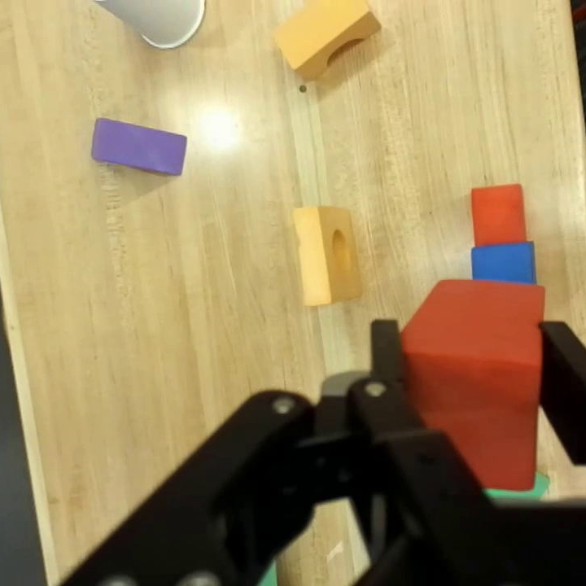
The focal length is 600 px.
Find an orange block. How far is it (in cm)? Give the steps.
Location: (497, 202)
Edges: (472, 217), (523, 212)
Apparent span = sqrt((523 - 472)^2 + (217 - 212)^2) = 51 px
Actual span ≈ 3.7 cm
Depth = focal length * actual span / apparent span = 600 * 3.7 / 51 = 43.5 cm
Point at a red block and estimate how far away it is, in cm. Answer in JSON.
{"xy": [472, 340], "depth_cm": 15.5}
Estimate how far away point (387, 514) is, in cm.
10.1
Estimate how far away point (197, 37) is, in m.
0.549
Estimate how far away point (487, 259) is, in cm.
36.9
